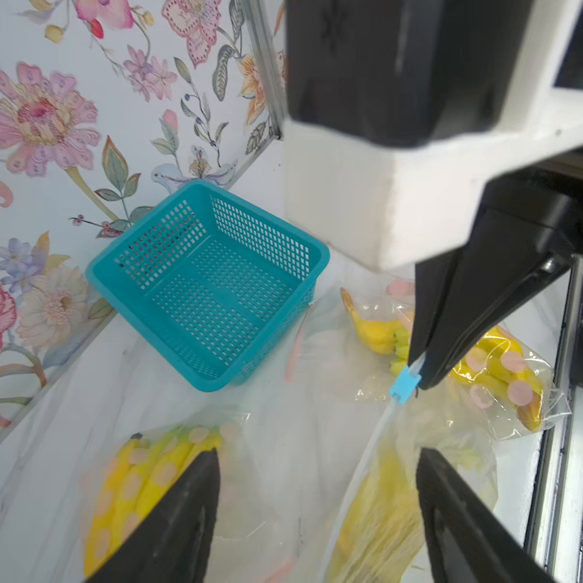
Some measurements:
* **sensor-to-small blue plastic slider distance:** 5 in
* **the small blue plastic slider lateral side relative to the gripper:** Right
